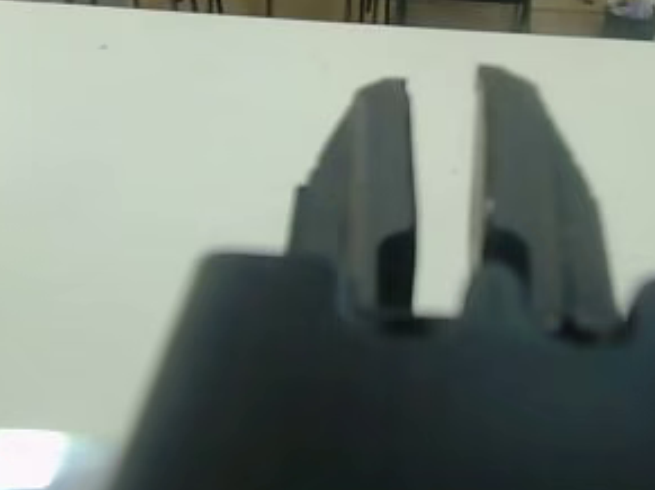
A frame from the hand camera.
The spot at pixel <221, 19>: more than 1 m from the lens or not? no
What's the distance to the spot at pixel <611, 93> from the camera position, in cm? 46.6 cm, roughly.
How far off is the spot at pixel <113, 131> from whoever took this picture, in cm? Around 41.3 cm.
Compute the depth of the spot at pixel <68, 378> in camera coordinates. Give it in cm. The spot at pixel <68, 378> sits about 26.0 cm away.
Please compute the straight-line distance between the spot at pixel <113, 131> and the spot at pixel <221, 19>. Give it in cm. The distance is about 23.1 cm.
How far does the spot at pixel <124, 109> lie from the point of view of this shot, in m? Close to 0.438 m.
